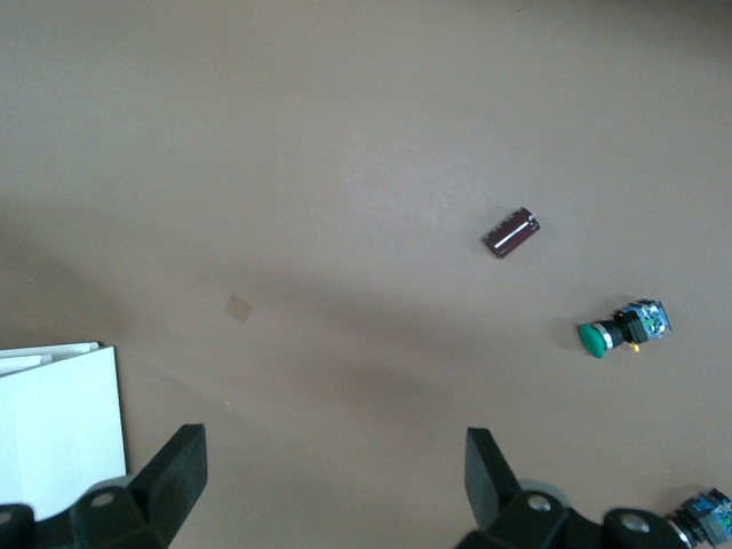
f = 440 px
1. In this picture, how far from the camera is the surface at x=665, y=471? Tell me briefly.
0.476 metres or so.
2. How far is the surface at x=372, y=247 to the surface at x=665, y=471? Tell me briefly.
approx 0.402 metres
3. What's the depth of the surface at x=199, y=273 in this frame? Answer in a sentence.
Its depth is about 0.522 metres.
4. What distance separates the surface at x=86, y=365 from the surface at x=499, y=337? Tell me briefly.
approx 0.462 metres
5. From the surface at x=246, y=528, how far is the surface at x=199, y=273? Tell me briefly.
About 0.318 metres, straight-line.
